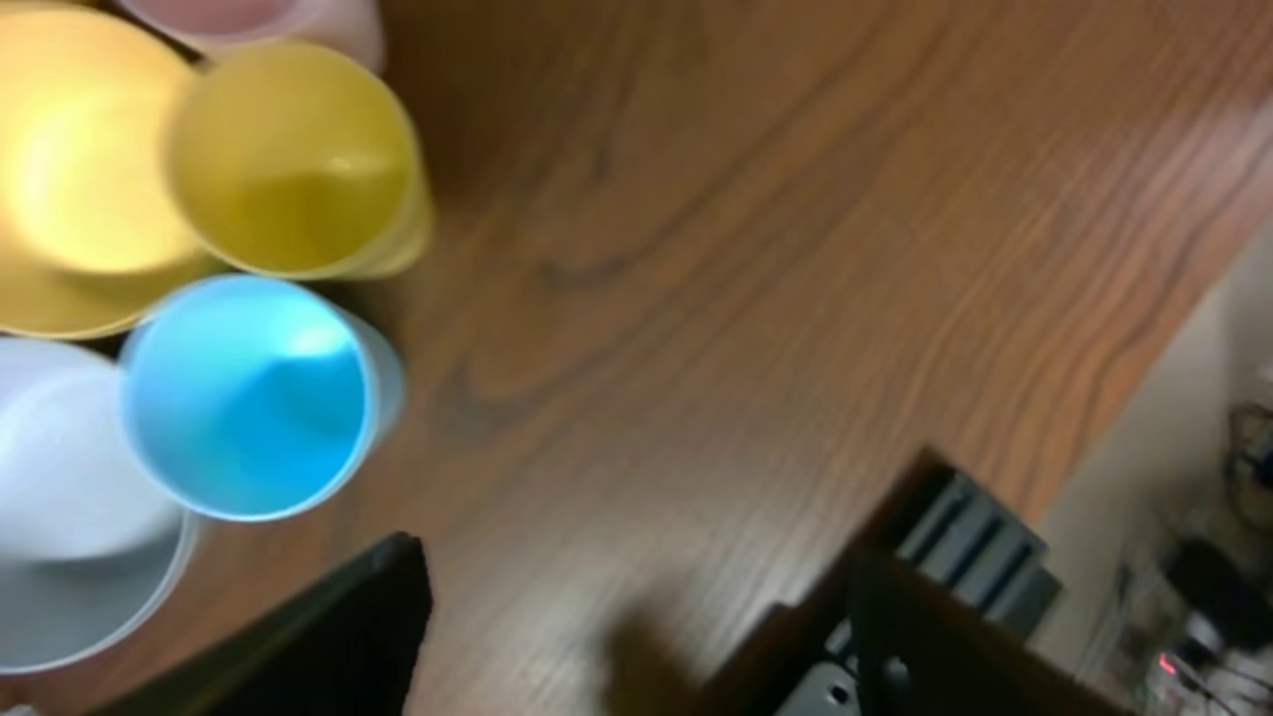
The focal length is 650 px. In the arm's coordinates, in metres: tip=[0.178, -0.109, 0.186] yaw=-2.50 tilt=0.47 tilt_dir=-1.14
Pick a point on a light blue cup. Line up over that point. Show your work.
Light blue cup: at (263, 378)
Spot straight below the gripper: (585, 446)
Offset right in the picture ≈ -0.136 m
Offset up in the picture ≈ 0.030 m
Picture right, in the arm's axes = (cos(yaw), sin(yaw)) = (cos(-2.50), sin(-2.50)) = (-0.801, -0.598)
Picture up, in the arm's axes = (-sin(yaw), cos(yaw)) = (0.598, -0.801)
Move = offset right × picture right + offset up × picture up = -0.136 × (-0.801, -0.598) + 0.030 × (0.598, -0.801) = (0.127, 0.057) m
New position = tip + move = (0.178, -0.109) + (0.127, 0.057) = (0.305, -0.052) m
Length of the move = √(0.127² + 0.057²) = 0.139 m
Lined up to begin with (within 0.02 m)? 0.139 ≥ 0.02, so no
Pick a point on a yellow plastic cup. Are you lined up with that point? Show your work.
Yellow plastic cup: at (293, 152)
Spot straight below the gripper: (585, 446)
Offset right in the picture ≈ -0.116 m
Offset up in the picture ≈ 0.118 m
Picture right, in the arm's axes = (cos(yaw), sin(yaw)) = (cos(-2.50), sin(-2.50)) = (-0.801, -0.598)
Picture up, in the arm's axes = (-sin(yaw), cos(yaw)) = (0.598, -0.801)
Move = offset right × picture right + offset up × picture up = -0.116 × (-0.801, -0.598) + 0.118 × (0.598, -0.801) = (0.163, -0.025) m
New position = tip + move = (0.178, -0.109) + (0.163, -0.025) = (0.341, -0.134) m
Length of the move = √(0.163² + (-0.025)²) = 0.165 m
Lined up (within 0.02 m)? 0.165 ≥ 0.02, so no
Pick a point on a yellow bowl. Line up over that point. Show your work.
Yellow bowl: at (100, 241)
Spot straight below the gripper: (585, 446)
Offset right in the picture ≈ -0.208 m
Offset up in the picture ≈ 0.088 m
Picture right, in the arm's axes = (cos(yaw), sin(yaw)) = (cos(-2.50), sin(-2.50)) = (-0.801, -0.598)
Picture up, in the arm's axes = (-sin(yaw), cos(yaw)) = (0.598, -0.801)
Move = offset right × picture right + offset up × picture up = -0.208 × (-0.801, -0.598) + 0.088 × (0.598, -0.801) = (0.219, 0.054) m
New position = tip + move = (0.178, -0.109) + (0.219, 0.054) = (0.397, -0.055) m
Length of the move = √(0.219² + 0.054²) = 0.226 m
Lined up to begin with (within 0.02 m)? 0.226 ≥ 0.02, so no
